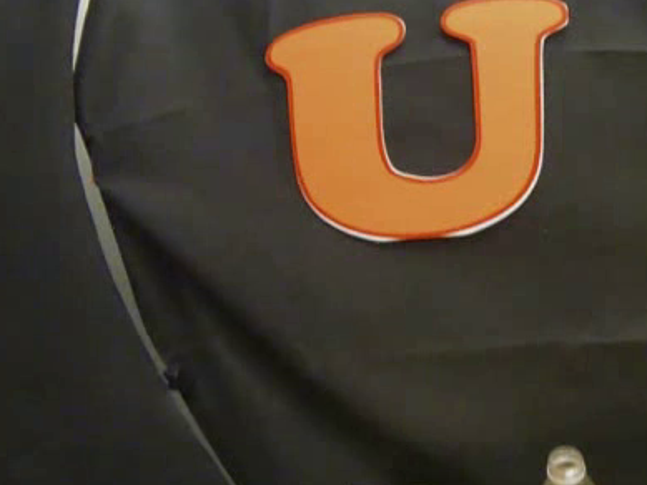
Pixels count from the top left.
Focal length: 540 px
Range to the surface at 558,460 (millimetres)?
322

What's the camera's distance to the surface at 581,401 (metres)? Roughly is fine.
0.53

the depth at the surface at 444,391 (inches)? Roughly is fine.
24

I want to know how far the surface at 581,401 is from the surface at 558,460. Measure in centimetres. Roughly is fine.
25

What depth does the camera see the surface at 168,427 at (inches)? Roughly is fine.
28

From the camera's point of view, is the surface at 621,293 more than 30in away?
no

